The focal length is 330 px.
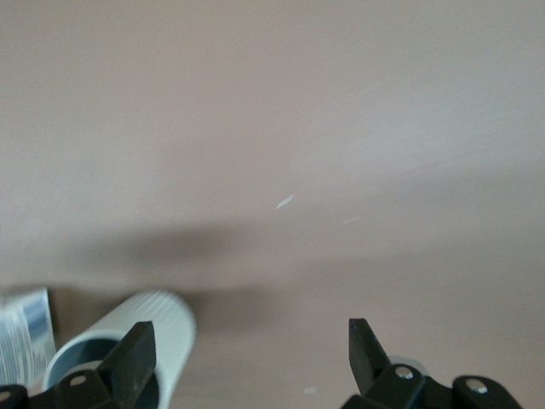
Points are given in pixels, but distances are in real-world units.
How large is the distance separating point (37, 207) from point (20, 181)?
0.088ft

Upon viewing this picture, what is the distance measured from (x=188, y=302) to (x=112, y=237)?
0.299ft

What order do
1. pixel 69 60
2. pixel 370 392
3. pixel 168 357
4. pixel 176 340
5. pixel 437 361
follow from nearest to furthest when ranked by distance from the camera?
pixel 370 392
pixel 168 357
pixel 176 340
pixel 69 60
pixel 437 361

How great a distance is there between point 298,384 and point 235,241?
150 millimetres

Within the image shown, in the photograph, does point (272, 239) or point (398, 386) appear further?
point (272, 239)

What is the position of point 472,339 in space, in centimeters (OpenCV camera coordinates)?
(18.8, 12.7, 31.1)

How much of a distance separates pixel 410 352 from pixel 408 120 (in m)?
0.22

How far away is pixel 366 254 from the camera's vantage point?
305 millimetres

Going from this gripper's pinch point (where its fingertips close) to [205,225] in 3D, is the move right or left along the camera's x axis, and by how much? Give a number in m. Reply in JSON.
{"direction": "left", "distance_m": 0.052}

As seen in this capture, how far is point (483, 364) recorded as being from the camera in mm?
312

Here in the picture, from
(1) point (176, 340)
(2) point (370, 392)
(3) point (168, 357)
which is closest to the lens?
(2) point (370, 392)

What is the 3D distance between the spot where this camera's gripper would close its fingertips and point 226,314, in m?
0.15

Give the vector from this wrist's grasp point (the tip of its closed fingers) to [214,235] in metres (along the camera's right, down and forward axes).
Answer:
(-0.045, -0.033, 0.138)

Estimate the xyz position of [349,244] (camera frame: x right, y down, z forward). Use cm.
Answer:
(6.9, 3.6, 30.4)

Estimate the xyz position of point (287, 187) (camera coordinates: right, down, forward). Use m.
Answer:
(0.012, -0.016, 0.300)

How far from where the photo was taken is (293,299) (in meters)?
0.31

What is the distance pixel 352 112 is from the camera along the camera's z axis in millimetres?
297

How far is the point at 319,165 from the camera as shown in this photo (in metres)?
0.30

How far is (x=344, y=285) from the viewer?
1.006 feet

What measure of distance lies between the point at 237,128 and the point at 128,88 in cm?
10.3

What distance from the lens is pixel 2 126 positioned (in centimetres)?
29.3

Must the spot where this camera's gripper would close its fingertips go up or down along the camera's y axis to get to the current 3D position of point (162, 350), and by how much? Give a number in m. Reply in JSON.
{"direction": "down", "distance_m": 0.043}

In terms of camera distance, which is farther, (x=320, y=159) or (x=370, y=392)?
(x=320, y=159)

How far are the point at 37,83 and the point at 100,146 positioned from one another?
0.08m

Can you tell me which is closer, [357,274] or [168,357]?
[168,357]

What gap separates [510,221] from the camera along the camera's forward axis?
0.30 metres

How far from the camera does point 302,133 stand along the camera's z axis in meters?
0.30
